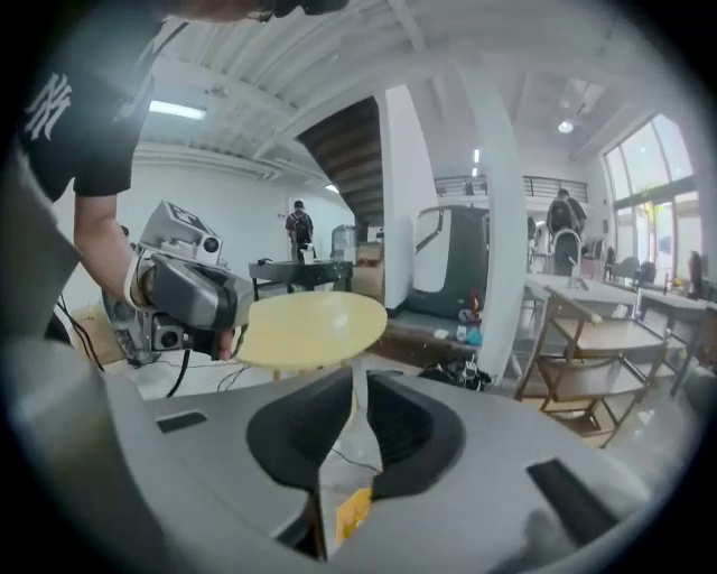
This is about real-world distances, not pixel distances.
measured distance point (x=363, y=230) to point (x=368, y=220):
0.9 m.
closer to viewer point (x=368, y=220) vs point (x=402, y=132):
Point (x=402, y=132).
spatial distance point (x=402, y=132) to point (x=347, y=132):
0.8 m.
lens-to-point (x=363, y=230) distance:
2.7 m.
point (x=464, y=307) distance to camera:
1.4 m.
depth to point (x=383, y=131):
1.3 m.
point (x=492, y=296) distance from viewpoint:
0.9 m.
